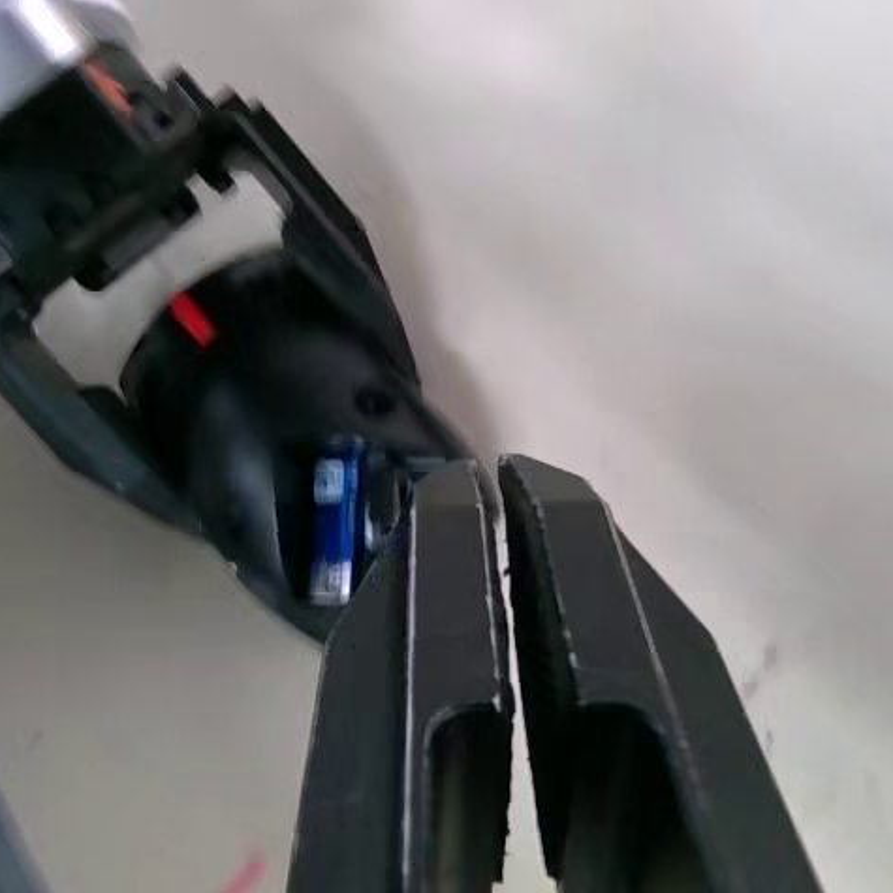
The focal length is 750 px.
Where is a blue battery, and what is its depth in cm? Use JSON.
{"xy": [337, 470], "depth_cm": 16.8}
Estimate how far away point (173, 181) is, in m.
0.181
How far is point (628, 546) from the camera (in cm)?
7.4
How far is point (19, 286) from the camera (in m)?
0.163
